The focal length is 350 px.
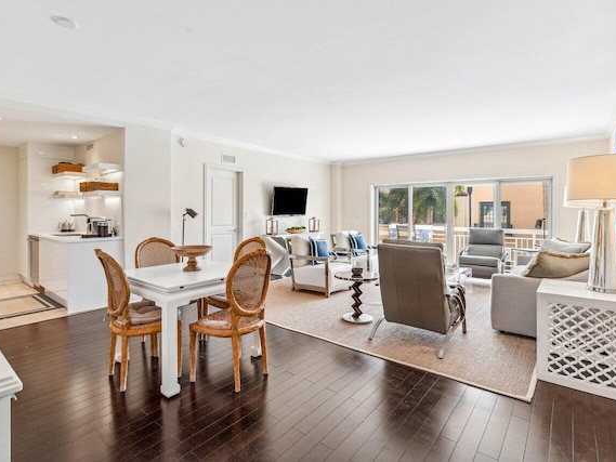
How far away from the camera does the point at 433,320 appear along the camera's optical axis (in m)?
3.24

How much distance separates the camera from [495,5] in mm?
2338

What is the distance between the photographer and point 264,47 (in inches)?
113

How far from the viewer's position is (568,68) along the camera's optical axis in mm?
3365

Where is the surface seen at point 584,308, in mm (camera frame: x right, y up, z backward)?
(2052, -580, -2659)

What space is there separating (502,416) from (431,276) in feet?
3.82

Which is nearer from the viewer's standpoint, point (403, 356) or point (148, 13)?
point (148, 13)

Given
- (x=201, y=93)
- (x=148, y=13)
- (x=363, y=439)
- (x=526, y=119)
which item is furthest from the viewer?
(x=526, y=119)

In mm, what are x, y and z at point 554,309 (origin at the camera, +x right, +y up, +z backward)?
(1942, -622, -2810)

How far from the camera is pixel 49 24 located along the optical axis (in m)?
2.51

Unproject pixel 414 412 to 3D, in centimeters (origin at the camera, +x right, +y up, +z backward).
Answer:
(68, -117, -228)

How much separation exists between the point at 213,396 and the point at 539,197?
6808 millimetres

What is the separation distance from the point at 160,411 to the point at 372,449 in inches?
53.2

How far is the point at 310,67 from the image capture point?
10.7 feet

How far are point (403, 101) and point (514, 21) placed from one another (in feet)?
5.61

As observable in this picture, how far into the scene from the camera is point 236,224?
6.84 m

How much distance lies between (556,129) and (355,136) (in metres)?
3.13

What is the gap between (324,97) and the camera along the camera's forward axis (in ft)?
13.4

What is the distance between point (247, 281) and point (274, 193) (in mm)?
4866

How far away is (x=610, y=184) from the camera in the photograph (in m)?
2.45

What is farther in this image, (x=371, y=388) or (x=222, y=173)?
(x=222, y=173)

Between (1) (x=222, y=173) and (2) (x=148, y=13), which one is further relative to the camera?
(1) (x=222, y=173)

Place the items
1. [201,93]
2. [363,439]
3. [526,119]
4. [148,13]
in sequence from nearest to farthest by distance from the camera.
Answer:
1. [363,439]
2. [148,13]
3. [201,93]
4. [526,119]
